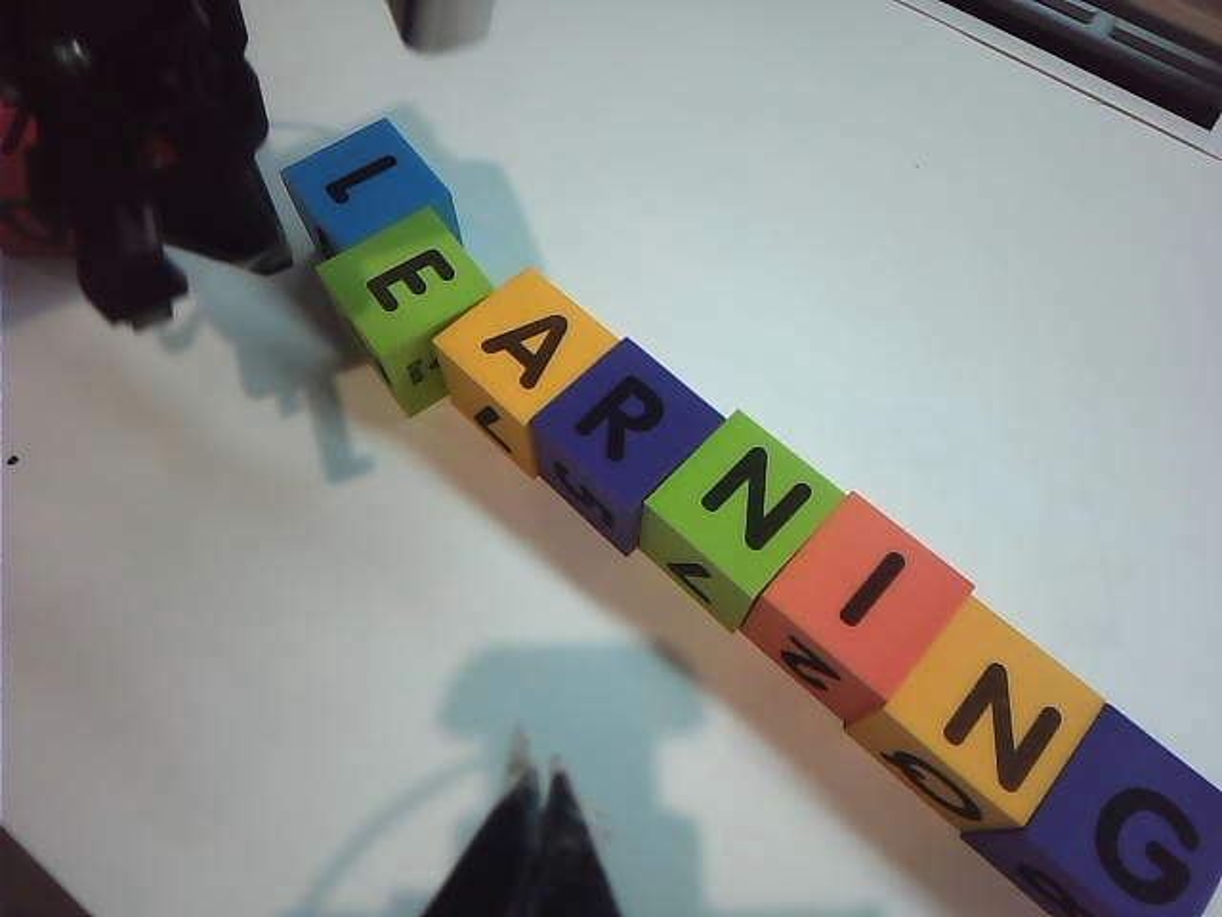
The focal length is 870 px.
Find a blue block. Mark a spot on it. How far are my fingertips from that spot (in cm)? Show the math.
Where the fingertips would meet: pixel (540, 794), depth ~ 9.6 cm
Blue block: pixel (625, 425), depth ~ 30.9 cm
Ahead = object depth - fingertip depth = 30.9 - 9.6 = 21.3 cm
Right of the fingertips ~ 1.0 cm
Down from the fingertips ~ -4.8 cm
Total distance = sqrt(ahead**2 + right**2 + down**2) = sqrt(21.3**2 + 1.0**2 + (-4.8)**2) = 21.9 cm
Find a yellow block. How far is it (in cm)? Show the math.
Position in the image: (986, 721)
Edge pixels: (921, 794), (1044, 652)
Size in pixels = sqrt((1044 - 921)**2 + (794 - 652)**2) = 188 px
Physical size ~ 6.4 cm
Depth = focal length * physical size / size in pixels = 870 * 6.4 / 188 = 29.6 cm
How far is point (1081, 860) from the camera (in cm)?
25.3
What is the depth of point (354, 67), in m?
0.45
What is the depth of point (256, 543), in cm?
34.0
